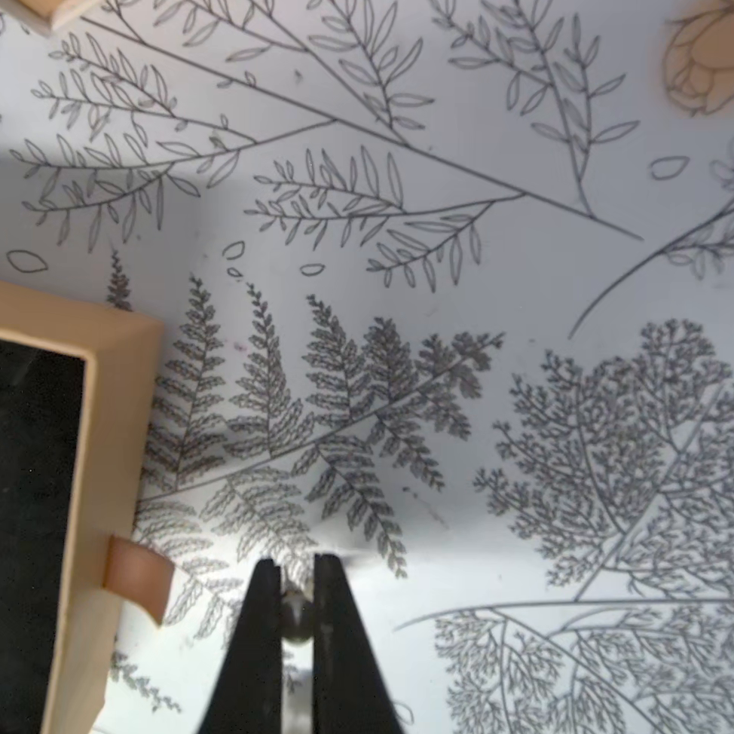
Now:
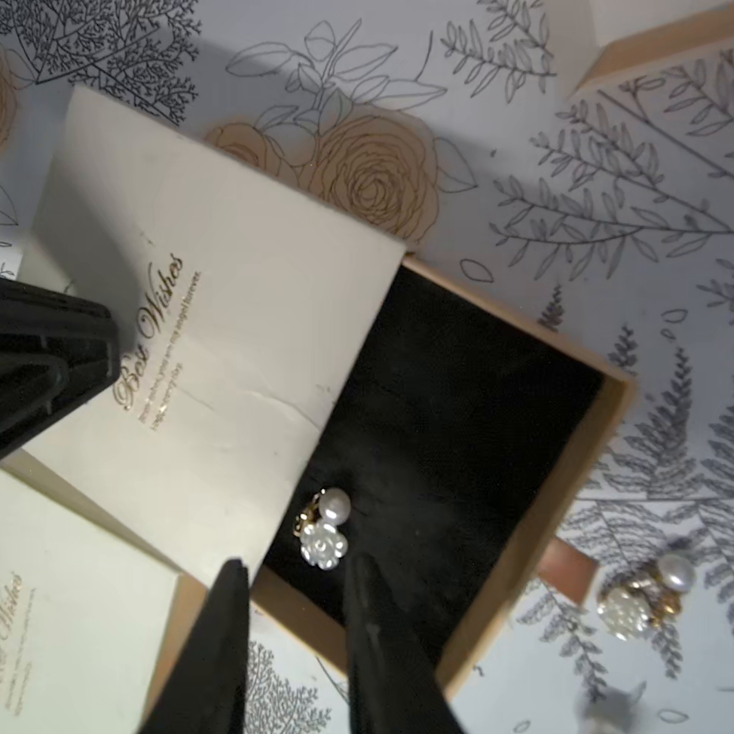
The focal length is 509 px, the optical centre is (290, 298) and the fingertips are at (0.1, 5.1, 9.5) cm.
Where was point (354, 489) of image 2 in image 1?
out of view
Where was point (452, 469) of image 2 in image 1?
[10, 512]
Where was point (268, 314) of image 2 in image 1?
out of view
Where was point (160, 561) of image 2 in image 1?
out of view
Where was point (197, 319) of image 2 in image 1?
out of view
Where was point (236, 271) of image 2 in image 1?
out of view
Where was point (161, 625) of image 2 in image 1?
out of view
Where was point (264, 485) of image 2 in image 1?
out of view
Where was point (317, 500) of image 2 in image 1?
out of view
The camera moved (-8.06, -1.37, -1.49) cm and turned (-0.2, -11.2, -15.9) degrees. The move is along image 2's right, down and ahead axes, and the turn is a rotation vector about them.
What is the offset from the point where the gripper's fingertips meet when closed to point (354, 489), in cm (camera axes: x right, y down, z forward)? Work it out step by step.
Same point in image 1: out of view, so can't triangulate
Depth ≈ 13.0 cm
Right of the camera ≈ 1.6 cm
Down from the camera ≈ 4.5 cm
Offset = (right, down, depth) - fingertips = (1.6, 4.5, 13.0) - (0.1, 5.1, 9.5) = (1.5, -0.6, 3.5) cm
Between the fingers? no
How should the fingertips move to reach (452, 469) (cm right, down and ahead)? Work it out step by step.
Same point in image 1: (10, 512)
Lens distortion: small
With the camera's turn undone = (10, 512) rotated by (0.2, 11.2, 15.9) degrees = (86, 427)
Shift in x = 86 - 452 = -366 px
Pixels from centre = 86 - 290 = -204 px
Depth = (focal length × move right - pixels from centre × move ahead) / shift = (509 × (-8.06) - (-204) × (-1.49)) / (-366) = (-4102.54 - 303.96) / (-366) = -4406.5 / (-366) = 12.0 cm
Right of the camera ≈ 3.8 cm
Down from the camera ≈ 3.8 cm
Offset = (right, down, depth) - fingertips = (3.8, 3.8, 12.0) - (0.1, 5.1, 9.5) = (3.7, -1.3, 2.5) cm
Between the fingers? no
